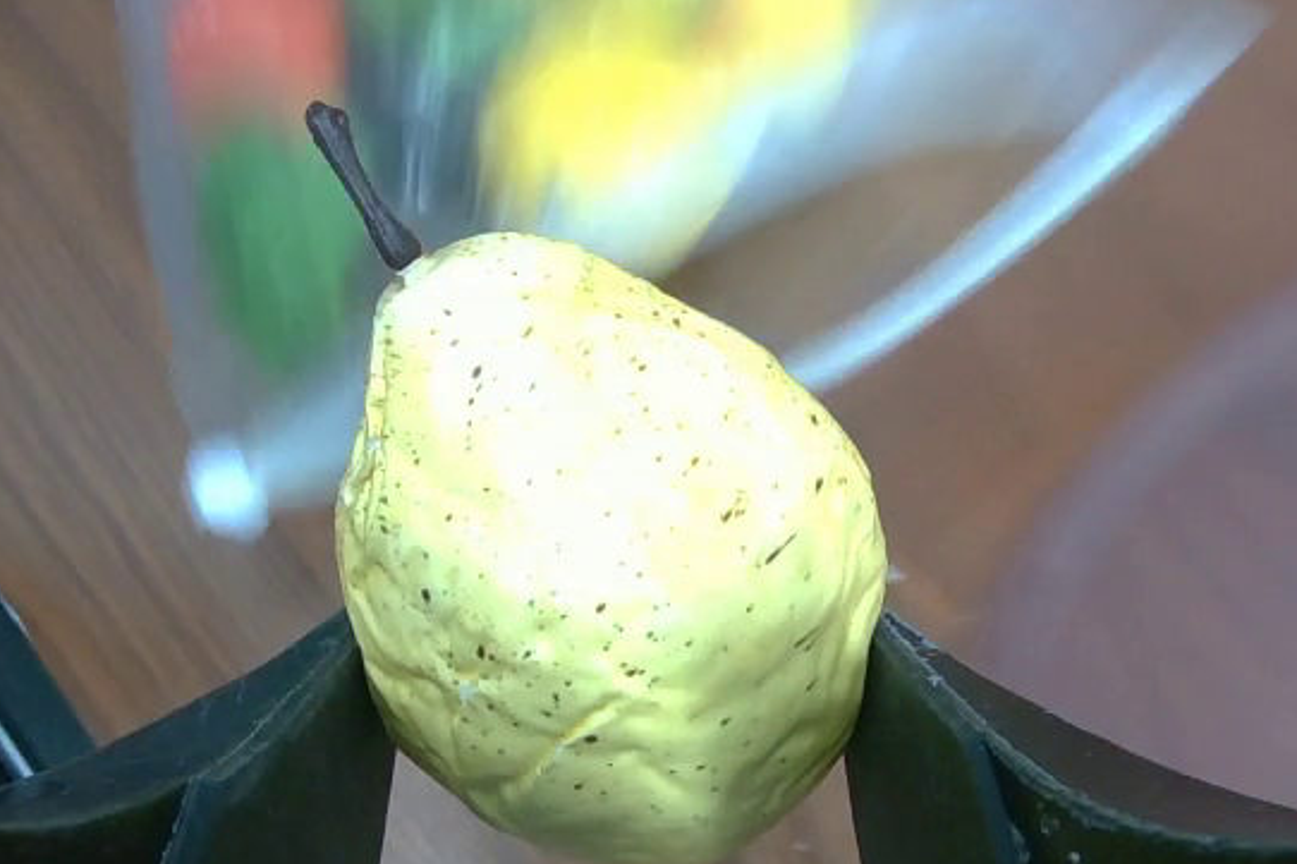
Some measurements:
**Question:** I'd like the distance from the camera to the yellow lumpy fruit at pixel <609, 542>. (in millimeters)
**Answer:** Approximately 99 millimeters

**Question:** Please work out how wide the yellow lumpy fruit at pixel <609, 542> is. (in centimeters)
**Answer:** Approximately 6.8 centimeters

